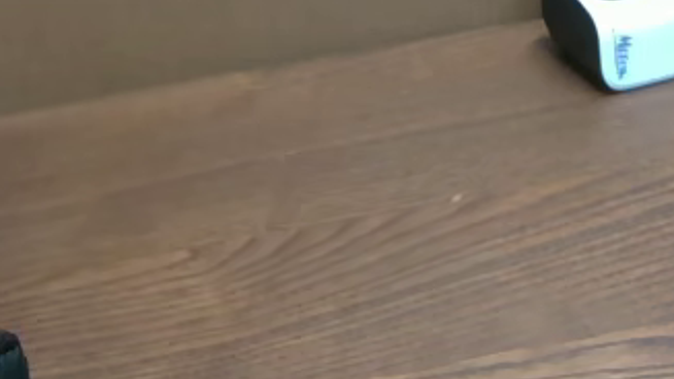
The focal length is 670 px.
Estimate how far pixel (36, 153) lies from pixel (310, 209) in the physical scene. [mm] 267 mm
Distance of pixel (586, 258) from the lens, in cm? 34.2 cm
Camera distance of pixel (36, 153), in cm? 55.4 cm
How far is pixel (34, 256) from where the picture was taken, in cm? 43.2 cm
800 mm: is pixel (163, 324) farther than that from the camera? no
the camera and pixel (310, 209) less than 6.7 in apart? no
